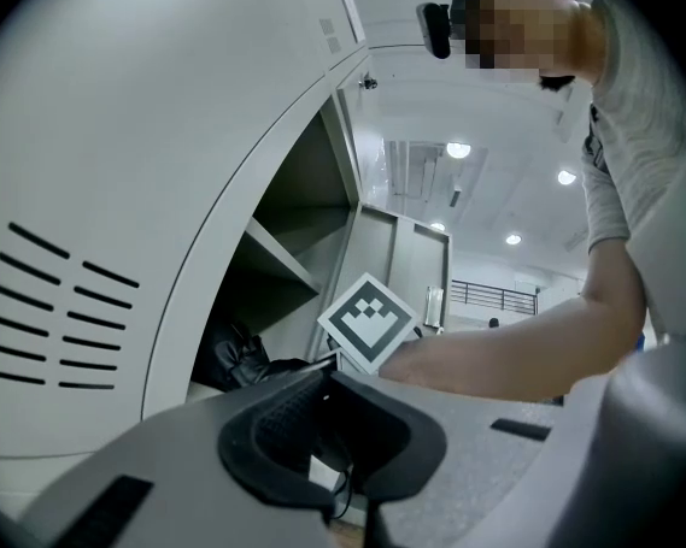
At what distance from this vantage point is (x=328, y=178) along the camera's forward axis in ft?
1.270

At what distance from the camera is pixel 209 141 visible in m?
0.081

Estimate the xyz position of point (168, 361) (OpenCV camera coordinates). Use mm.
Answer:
(-104, 51, 73)

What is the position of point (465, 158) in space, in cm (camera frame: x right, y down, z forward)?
(291.4, -274.8, 352.6)

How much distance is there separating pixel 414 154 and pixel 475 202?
2.237 meters

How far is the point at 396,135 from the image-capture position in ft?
4.375

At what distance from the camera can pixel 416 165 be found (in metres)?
4.240

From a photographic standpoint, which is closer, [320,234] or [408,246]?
[408,246]

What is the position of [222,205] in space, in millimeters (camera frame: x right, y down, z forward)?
(-79, -47, 103)

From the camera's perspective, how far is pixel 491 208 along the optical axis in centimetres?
439.4

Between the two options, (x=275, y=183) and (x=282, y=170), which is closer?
(x=282, y=170)

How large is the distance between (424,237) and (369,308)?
0.363 m

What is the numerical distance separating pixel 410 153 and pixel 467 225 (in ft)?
10.160

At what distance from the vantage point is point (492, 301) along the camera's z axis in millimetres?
5642

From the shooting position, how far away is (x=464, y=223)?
5361 mm

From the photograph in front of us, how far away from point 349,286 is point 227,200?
0.297 metres

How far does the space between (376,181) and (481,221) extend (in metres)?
6.060

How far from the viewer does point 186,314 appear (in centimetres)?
8.7

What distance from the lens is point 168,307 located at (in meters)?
0.075

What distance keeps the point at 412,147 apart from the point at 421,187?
49.26 inches

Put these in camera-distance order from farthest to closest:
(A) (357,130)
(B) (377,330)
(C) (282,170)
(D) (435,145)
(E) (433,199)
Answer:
(E) (433,199) > (D) (435,145) > (C) (282,170) > (A) (357,130) > (B) (377,330)

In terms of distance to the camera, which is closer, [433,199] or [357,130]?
[357,130]

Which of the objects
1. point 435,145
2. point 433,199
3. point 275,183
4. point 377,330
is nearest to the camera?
point 377,330
